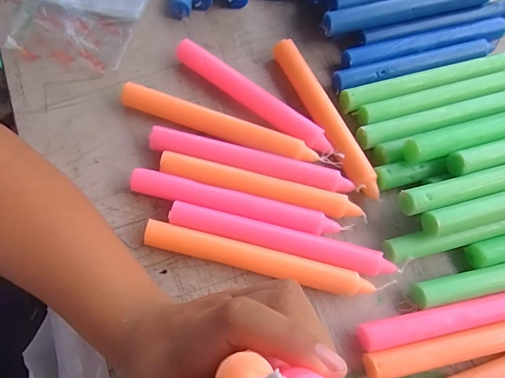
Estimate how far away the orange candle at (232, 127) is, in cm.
29.4
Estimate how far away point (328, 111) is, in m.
0.29
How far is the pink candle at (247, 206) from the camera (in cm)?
27.5
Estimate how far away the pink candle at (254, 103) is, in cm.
30.7
